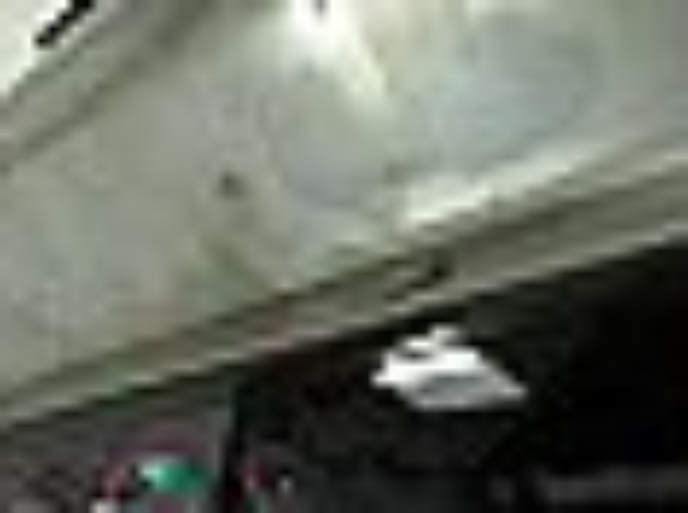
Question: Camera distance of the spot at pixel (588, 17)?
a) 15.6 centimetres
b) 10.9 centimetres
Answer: a)

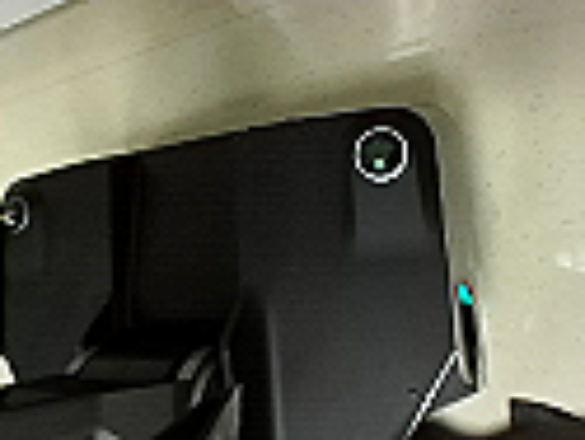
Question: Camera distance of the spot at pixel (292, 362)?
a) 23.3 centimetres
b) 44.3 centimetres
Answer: b)

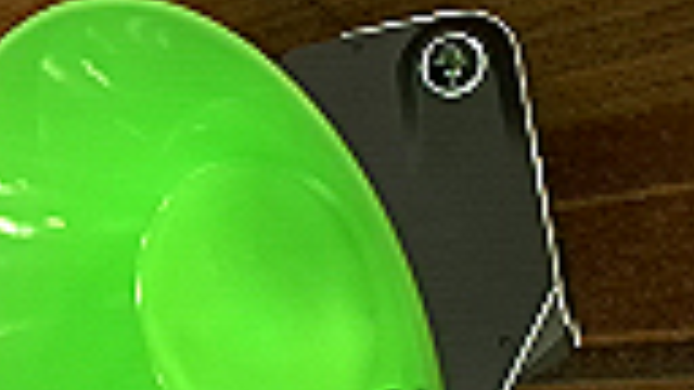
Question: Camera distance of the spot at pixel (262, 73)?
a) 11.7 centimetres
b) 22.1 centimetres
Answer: a)

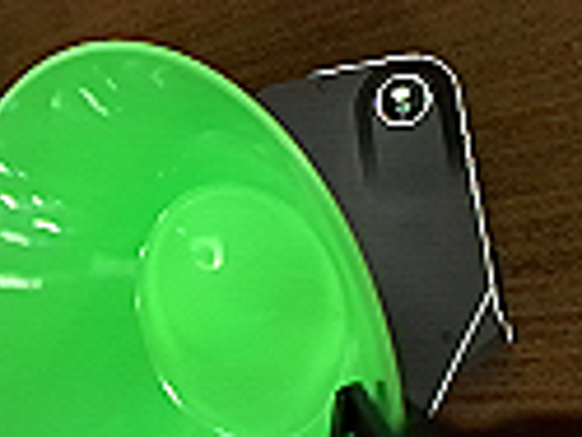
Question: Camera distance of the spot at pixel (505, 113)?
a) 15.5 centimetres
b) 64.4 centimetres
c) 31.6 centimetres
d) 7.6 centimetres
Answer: b)

